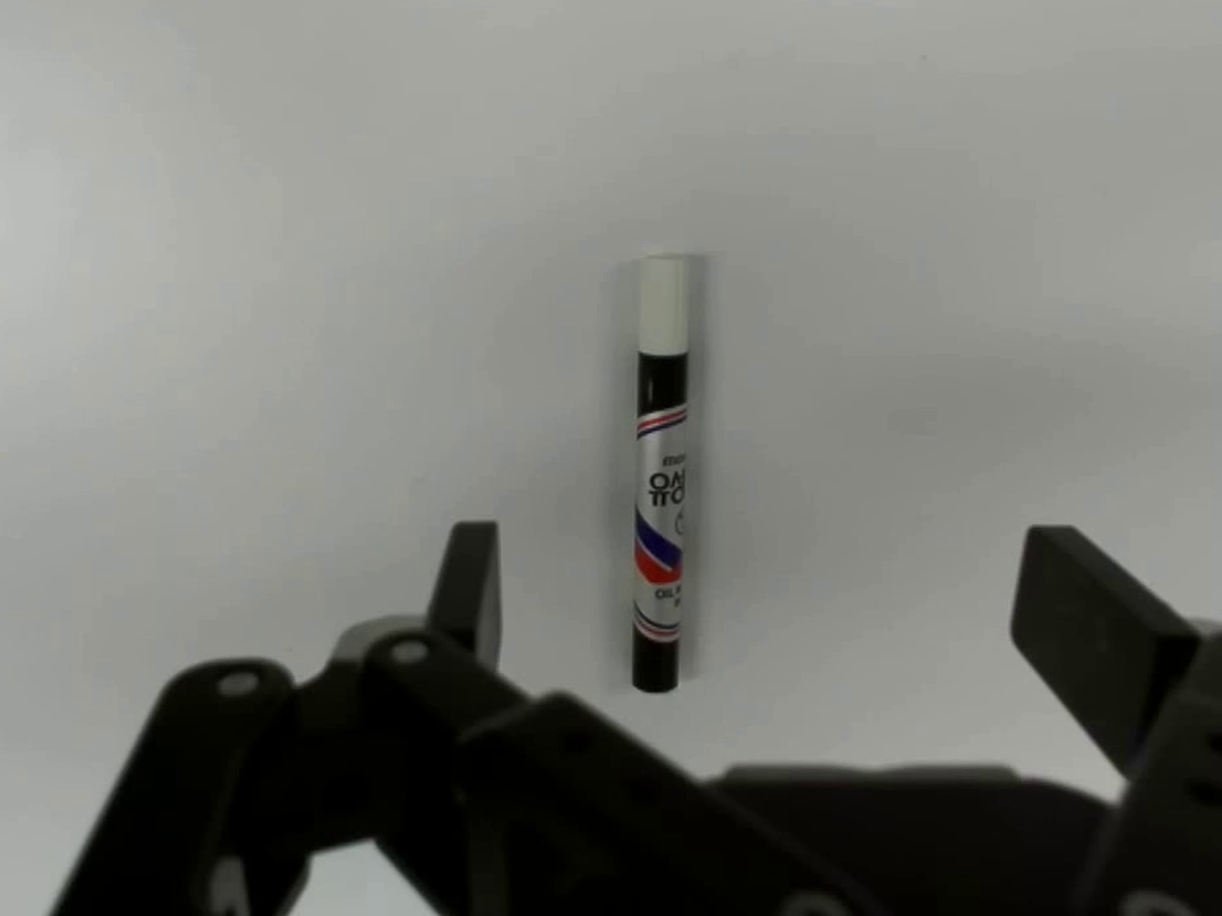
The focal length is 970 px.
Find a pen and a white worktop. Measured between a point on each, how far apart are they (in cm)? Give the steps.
Pen: at (663, 494), depth ≈ 30.3 cm
White worktop: at (129, 362), depth ≈ 30.8 cm
Difference across the image ≈ 17.4 cm
Depth difference = 30.8 - 30.3 = 0.5 cm
Straight-line distance = sqrt(difference across the image^2 + depth difference^2) = sqrt(17.4^2 + 0.5^2) = 17.4 cm
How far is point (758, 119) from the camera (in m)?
0.279
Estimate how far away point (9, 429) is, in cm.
31.7
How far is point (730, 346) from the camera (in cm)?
30.0
